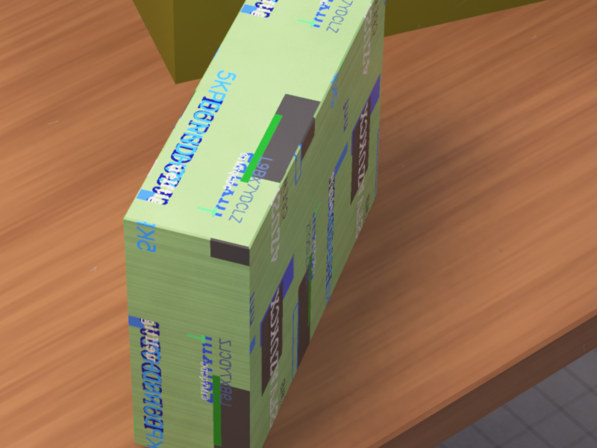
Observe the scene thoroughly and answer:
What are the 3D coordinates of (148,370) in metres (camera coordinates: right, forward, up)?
(-0.068, 1.107, -0.067)

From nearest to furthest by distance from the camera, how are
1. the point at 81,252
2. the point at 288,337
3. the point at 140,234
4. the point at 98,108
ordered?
the point at 140,234 → the point at 288,337 → the point at 81,252 → the point at 98,108

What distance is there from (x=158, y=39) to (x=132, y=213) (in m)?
0.320

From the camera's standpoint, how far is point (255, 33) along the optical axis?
3.729 feet

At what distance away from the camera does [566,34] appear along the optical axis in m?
1.373

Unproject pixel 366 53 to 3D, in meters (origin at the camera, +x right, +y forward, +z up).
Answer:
(0.033, 1.169, 0.082)

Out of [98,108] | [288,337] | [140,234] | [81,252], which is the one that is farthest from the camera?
[98,108]

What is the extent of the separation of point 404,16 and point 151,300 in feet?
1.148

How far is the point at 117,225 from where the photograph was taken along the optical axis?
1.255m

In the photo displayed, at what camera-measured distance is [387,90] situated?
52.59 inches

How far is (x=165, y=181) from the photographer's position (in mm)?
1062

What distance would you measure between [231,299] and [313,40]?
146mm

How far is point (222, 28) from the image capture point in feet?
4.338

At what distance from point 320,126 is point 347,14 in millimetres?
68

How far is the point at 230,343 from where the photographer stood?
107.6 centimetres

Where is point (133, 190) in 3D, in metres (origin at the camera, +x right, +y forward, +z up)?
(-0.087, 1.274, 0.017)

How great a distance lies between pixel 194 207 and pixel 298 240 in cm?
8.3

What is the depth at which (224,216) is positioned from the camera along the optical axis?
104.6cm

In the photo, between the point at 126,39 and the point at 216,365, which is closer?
the point at 216,365

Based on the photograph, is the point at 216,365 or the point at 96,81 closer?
the point at 216,365

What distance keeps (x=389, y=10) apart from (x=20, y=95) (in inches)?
8.33

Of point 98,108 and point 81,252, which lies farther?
point 98,108

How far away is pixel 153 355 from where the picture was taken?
1099 mm
